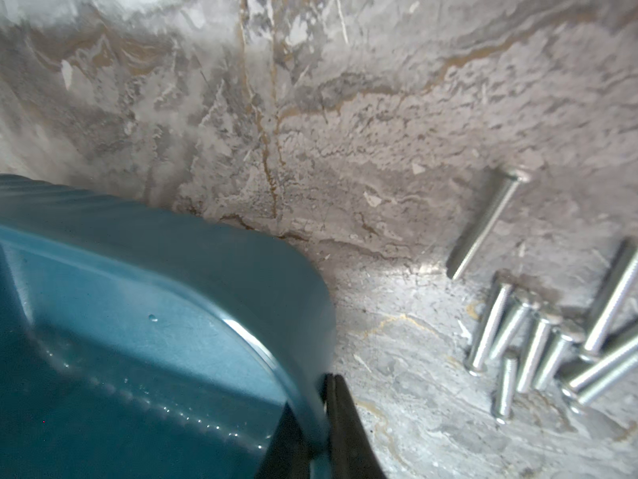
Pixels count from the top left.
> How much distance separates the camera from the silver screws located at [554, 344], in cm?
10
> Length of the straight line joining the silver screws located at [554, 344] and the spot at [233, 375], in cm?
16
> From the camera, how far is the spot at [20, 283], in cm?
17
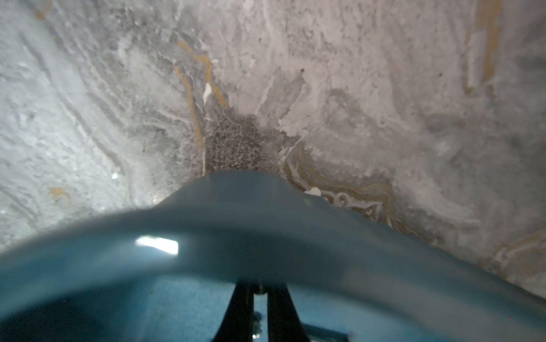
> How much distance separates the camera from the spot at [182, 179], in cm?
9
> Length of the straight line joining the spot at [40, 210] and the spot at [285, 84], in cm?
12
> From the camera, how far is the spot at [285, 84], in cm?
8
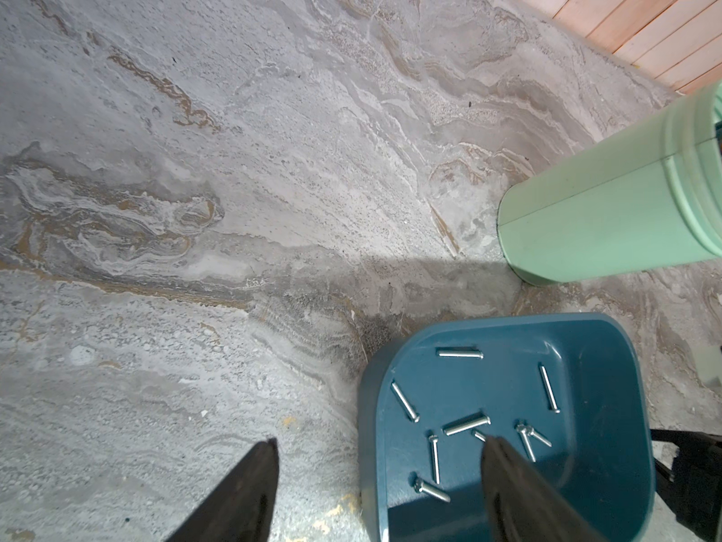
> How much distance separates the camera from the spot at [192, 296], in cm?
20
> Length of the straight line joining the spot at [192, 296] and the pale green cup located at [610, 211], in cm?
28
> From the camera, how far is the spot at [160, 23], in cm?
21
